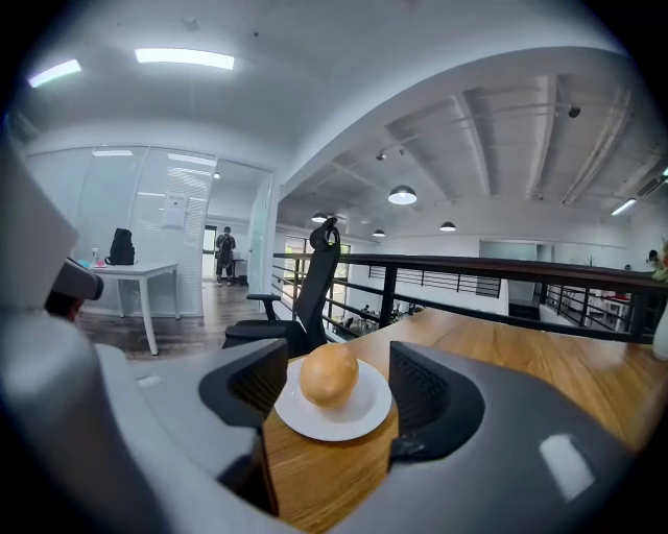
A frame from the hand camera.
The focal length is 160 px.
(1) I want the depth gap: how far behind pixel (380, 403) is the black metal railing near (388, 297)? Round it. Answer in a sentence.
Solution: Compared with pixel (380, 403), the black metal railing near (388, 297) is farther from the lens by 75 centimeters.
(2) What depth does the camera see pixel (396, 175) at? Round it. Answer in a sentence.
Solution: Pixel (396, 175) is at a depth of 378 centimeters.
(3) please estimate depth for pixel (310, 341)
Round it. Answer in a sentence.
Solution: From where the picture was taken, pixel (310, 341) is about 73 centimeters away.
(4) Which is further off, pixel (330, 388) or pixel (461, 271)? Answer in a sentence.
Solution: Of pixel (330, 388) and pixel (461, 271), the one farther from the camera is pixel (461, 271).
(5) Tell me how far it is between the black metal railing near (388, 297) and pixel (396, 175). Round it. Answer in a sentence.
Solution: In the real scene, the black metal railing near (388, 297) and pixel (396, 175) are separated by 414 centimeters, point to point.
